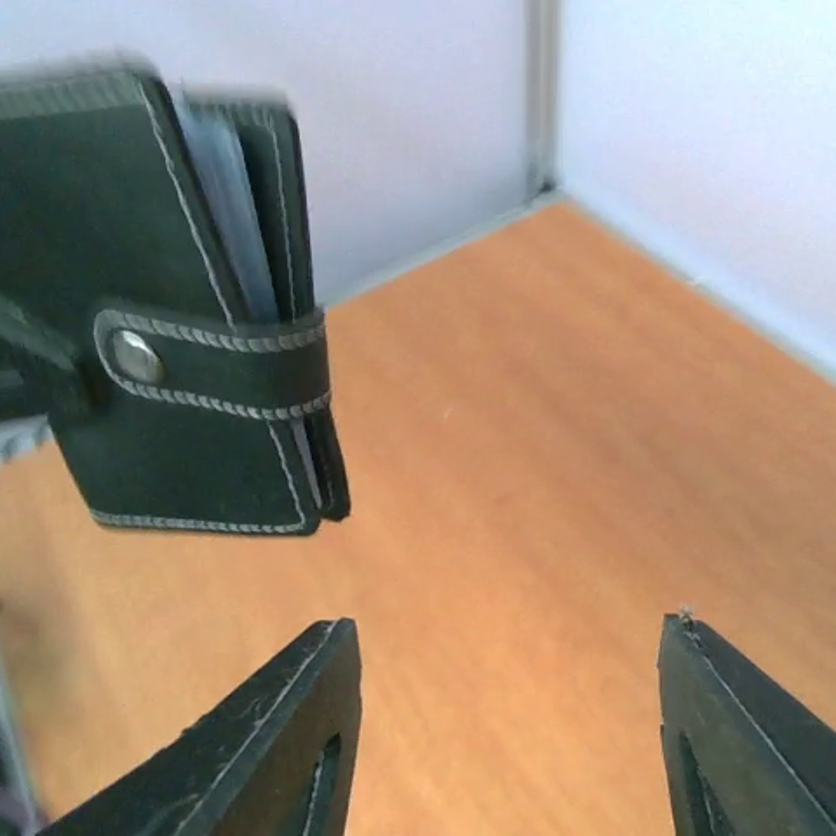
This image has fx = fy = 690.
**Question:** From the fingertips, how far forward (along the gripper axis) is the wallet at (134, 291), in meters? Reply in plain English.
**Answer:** The axial distance from the jaws to the wallet at (134, 291) is 0.057 meters.

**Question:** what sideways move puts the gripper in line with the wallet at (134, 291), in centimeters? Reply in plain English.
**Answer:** To line the gripper up with the wallet at (134, 291), it needs to move 7.3 centimeters left.

